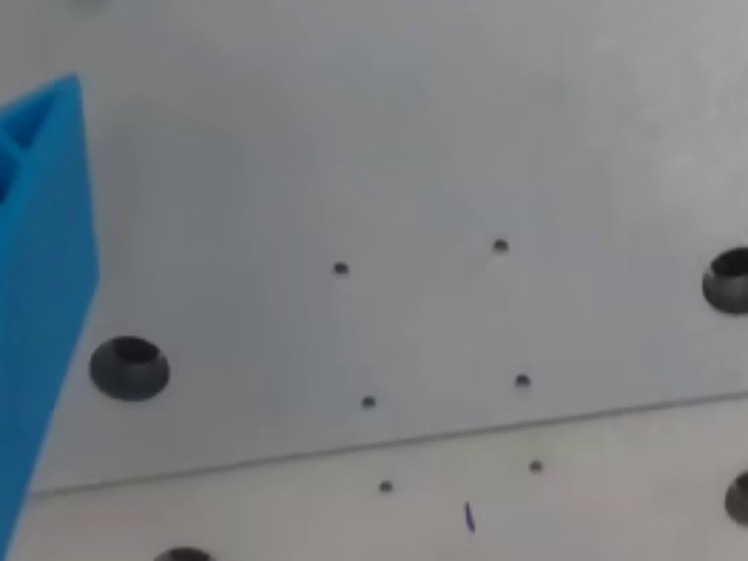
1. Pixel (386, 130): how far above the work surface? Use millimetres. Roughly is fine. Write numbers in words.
Zero millimetres.
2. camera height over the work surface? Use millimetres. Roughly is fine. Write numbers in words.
Three hundred thirty-two millimetres.
